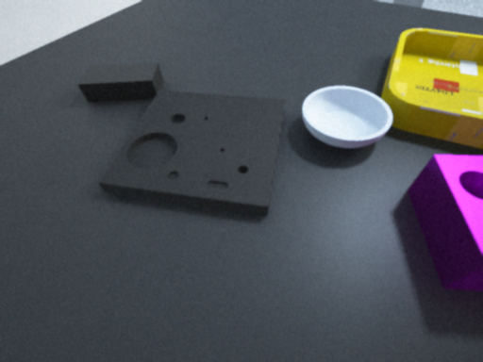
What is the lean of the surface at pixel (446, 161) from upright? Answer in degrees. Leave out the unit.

90

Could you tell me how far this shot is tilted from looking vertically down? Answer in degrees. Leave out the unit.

38

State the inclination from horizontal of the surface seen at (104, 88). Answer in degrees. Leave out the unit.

89

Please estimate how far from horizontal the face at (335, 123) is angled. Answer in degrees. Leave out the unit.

0

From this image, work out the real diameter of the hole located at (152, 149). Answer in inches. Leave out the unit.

2

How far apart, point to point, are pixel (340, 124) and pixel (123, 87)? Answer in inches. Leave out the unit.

11

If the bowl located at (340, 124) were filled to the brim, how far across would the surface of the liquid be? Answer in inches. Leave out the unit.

3

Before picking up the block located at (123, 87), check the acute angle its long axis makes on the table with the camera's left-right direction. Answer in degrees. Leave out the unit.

1

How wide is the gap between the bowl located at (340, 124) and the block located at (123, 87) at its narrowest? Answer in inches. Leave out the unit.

8

